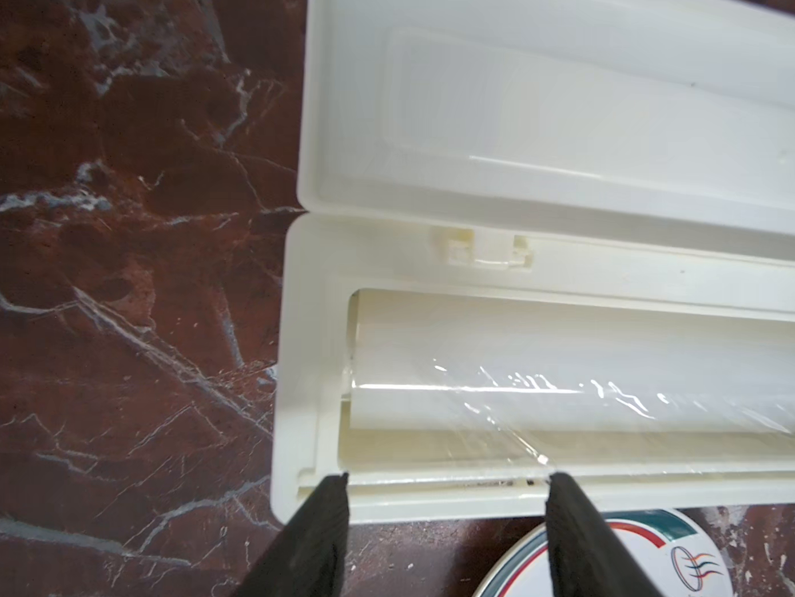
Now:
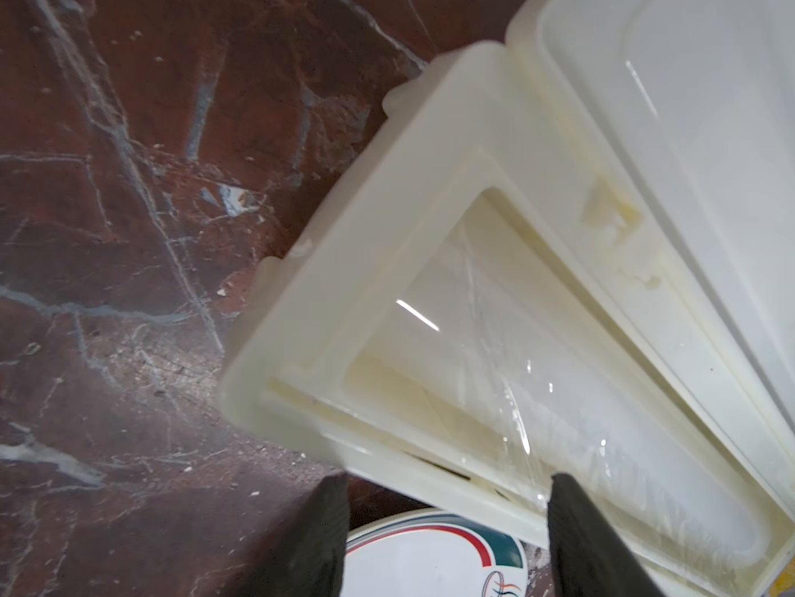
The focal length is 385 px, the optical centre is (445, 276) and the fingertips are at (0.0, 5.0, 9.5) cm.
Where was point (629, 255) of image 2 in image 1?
[489, 258]
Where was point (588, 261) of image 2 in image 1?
[469, 279]
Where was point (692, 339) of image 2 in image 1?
[628, 264]
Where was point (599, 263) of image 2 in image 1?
[479, 274]
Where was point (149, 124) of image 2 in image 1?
[210, 362]
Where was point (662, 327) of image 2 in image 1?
[586, 275]
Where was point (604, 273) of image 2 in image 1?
[486, 280]
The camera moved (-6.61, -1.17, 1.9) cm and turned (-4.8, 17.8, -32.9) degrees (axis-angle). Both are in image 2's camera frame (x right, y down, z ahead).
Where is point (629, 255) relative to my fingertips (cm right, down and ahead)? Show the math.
Same point in image 1: (489, 258)
Lens distortion: small
Corrected for the turn = (489, 258) rotated by (4.8, -17.8, 32.9) degrees = (387, 220)
Parallax in x = 387 − 629 = -242 px
Pixels from centre = 387 − 445 = -58 px
Depth = (focal length × move right − pixels from centre × move ahead) ÷ parallax = (385 × (-6.61) − (-58) × 1.9) ÷ (-242) = (-2544.85 − (-110.2)) ÷ (-242) = -2434.65 ÷ (-242) = 10.1 cm
Right of the camera = (x − centre x) × depth ÷ focal length = (629 − 445) × 10.1 ÷ 385 = 4.8 cm
Down from the camera = (y − centre y) × depth ÷ focal length = (255 − 276) × 10.1 ÷ 385 = -0.6 cm
Offset = (right, down, depth) − fingertips = (4.8, -0.6, 10.1) − (0.0, 5.0, 9.5) = (4.8, -5.6, 0.6) cm
Between the fingers? no
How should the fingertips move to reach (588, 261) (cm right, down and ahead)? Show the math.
Same point in image 1: (469, 279)
Lens distortion: small
Corrected for the turn = (469, 279) rotated by (4.8, -17.8, 32.9) degrees = (358, 226)
Parallax in x = 358 − 588 = -230 px
Pixels from centre = 358 − 445 = -87 px
Depth = (focal length × move right − pixels from centre × move ahead) ÷ parallax = (385 × (-6.61) − (-87) × 1.9) ÷ (-230) = (-2544.85 − (-165.3)) ÷ (-230) = -2379.55 ÷ (-230) = 10.3 cm
Right of the camera = (x − centre x) × depth ÷ focal length = (588 − 445) × 10.3 ÷ 385 = 3.8 cm
Down from the camera = (y − centre y) × depth ÷ focal length = (261 − 276) × 10.3 ÷ 385 = -0.4 cm
Offset = (right, down, depth) − fingertips = (3.8, -0.4, 10.3) − (0.0, 5.0, 9.5) = (3.8, -5.4, 0.8) cm
Between the fingers? no
